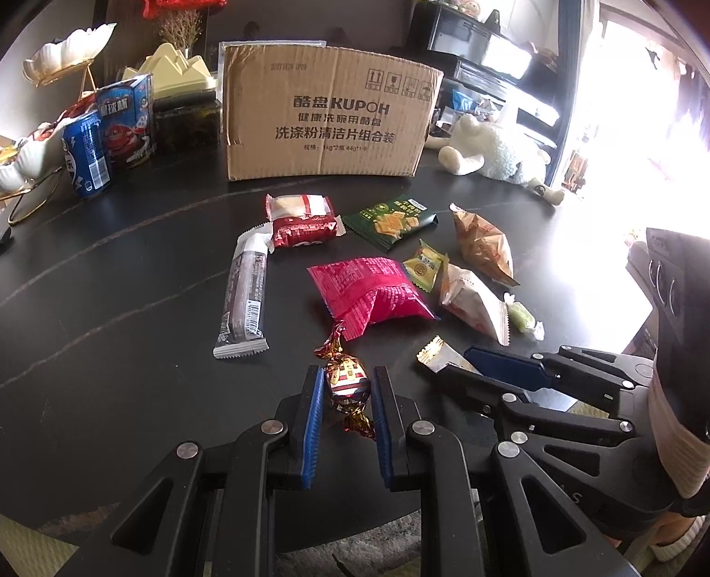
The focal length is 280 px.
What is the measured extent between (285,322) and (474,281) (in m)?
0.133

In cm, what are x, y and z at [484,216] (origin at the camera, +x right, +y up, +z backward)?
(16.9, 9.5, -33.3)

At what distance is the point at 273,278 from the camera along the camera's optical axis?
0.195m

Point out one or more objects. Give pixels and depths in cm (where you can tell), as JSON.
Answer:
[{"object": "open cardboard box", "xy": [327, 115], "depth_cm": 25.3}, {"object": "blue can", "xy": [86, 154]}, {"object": "blue carton", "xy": [125, 122]}, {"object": "red-and-white pack", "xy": [302, 221], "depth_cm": 21.4}, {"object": "green cracker pack", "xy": [392, 221], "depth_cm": 25.4}, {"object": "long grey bar", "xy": [245, 290], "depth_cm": 16.2}]

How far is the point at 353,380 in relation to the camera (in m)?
0.121

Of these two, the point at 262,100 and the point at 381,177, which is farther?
the point at 381,177

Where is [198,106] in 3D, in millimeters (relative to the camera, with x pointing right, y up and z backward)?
(-231, 278, -310)

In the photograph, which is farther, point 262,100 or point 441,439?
point 262,100

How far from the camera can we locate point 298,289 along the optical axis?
193mm

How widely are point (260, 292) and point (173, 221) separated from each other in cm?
14.3

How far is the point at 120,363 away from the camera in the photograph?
0.411 feet

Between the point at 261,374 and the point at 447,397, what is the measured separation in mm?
111

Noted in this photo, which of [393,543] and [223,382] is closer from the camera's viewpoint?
[223,382]

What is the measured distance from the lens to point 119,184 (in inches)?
10.26

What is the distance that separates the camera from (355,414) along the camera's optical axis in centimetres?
11.9

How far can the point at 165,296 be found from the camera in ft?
0.544

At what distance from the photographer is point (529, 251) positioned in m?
0.301

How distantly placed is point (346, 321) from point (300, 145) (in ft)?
0.688
